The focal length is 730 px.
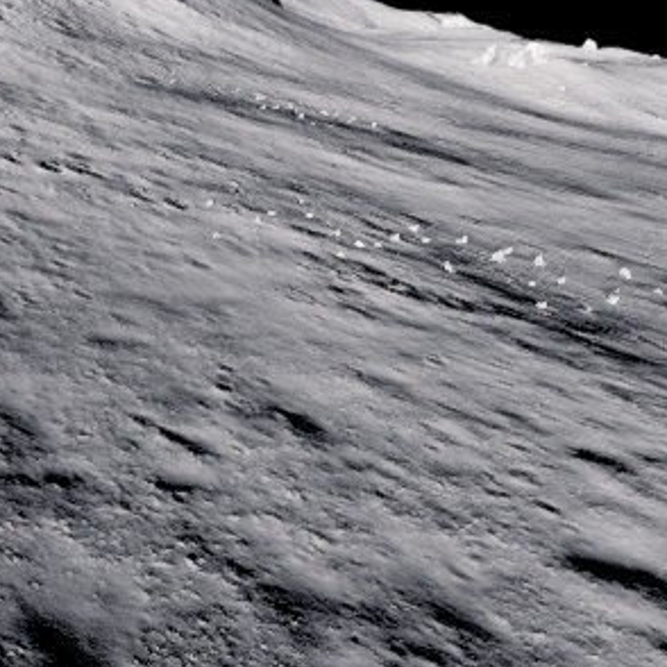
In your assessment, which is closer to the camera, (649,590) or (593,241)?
(649,590)

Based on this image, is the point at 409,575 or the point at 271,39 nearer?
the point at 409,575

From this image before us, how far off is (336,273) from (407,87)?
5274cm

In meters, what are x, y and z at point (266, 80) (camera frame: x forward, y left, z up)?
(51.76, 4.98, 16.84)

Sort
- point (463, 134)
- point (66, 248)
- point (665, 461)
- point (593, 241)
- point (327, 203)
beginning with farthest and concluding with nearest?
point (463, 134) → point (593, 241) → point (327, 203) → point (66, 248) → point (665, 461)

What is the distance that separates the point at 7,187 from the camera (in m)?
18.1

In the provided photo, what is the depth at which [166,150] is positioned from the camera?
84.6ft

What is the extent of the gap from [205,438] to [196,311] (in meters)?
4.60

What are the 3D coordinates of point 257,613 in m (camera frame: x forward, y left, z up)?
(6.94, 0.76, -2.80)

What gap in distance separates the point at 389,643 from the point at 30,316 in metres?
8.18

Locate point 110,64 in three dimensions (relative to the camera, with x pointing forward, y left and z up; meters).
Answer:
(41.83, 12.90, 15.09)

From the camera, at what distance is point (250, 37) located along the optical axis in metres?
66.6

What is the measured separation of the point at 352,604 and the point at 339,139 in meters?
32.0

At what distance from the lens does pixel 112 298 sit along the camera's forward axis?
13.4m

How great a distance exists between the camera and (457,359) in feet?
48.8

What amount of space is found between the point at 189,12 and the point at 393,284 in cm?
5643

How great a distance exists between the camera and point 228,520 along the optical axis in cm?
823

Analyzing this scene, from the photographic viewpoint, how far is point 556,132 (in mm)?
62824

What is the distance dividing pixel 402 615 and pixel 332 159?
26133 mm

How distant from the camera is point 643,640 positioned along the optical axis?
332 inches

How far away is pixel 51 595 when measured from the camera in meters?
6.26

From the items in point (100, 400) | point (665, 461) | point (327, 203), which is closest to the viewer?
point (100, 400)

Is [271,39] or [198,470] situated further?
[271,39]
